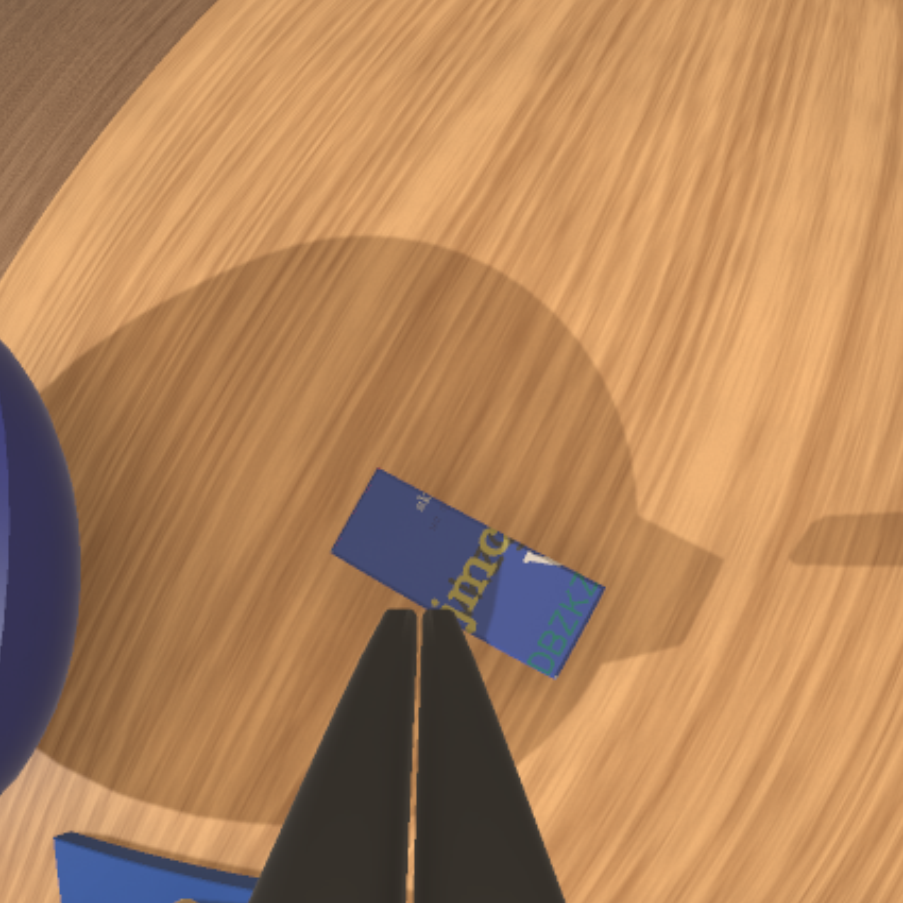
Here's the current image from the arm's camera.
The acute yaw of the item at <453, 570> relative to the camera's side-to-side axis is 29 degrees.
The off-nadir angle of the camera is 17 degrees.
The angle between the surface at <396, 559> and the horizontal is 0 degrees.
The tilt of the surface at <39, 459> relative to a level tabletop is 80 degrees.
